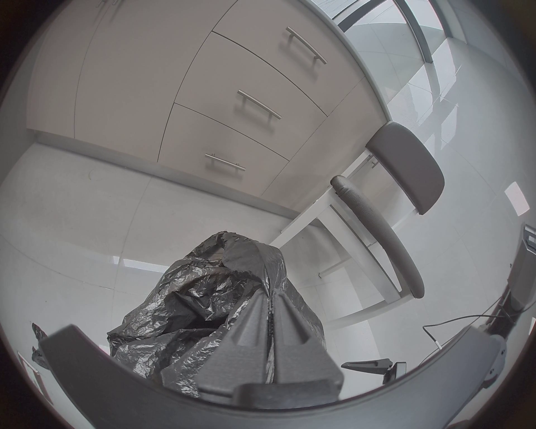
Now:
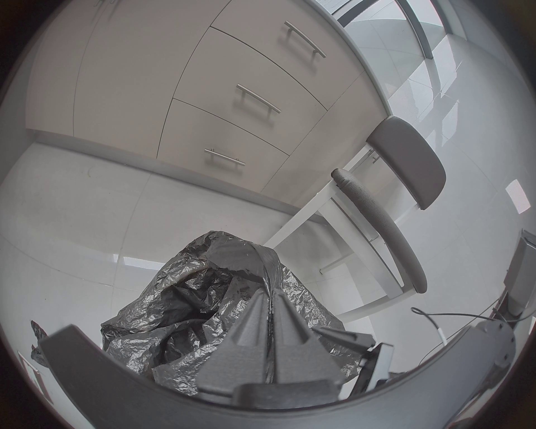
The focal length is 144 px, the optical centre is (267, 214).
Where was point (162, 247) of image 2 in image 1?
[162, 251]
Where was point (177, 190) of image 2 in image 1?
[177, 194]
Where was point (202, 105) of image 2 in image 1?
[203, 110]
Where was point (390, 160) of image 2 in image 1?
[388, 166]
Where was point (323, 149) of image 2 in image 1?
[323, 154]
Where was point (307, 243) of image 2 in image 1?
[306, 247]
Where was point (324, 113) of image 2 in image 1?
[324, 119]
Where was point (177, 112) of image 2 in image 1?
[179, 117]
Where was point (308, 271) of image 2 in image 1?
[307, 275]
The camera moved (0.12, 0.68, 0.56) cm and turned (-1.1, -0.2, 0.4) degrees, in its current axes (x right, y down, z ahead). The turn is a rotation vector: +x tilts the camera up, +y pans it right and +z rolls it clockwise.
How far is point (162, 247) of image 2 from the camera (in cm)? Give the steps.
In image 1: (162, 251)
Lens distortion: too large to triangulate
Depth ~ 37.2 cm
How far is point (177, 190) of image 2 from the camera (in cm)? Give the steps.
In image 1: (177, 194)
Lens distortion: too large to triangulate
Depth ~ 53.2 cm
